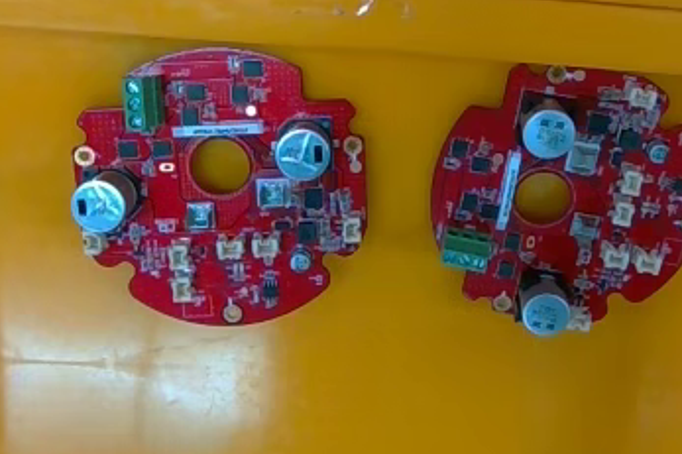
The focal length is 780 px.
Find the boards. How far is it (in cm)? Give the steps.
Pixel: (217, 185)
Opposite edges: (77, 187), (364, 187)
Size in the image = 364 - 77 = 287 px
Physical size ~ 8.7 cm
Distance from the camera = focal length * physical size / size in the image = 780 * 8.7 / 287 = 23.6 cm
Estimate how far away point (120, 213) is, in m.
0.231
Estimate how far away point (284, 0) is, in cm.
17.2
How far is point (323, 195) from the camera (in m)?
0.250
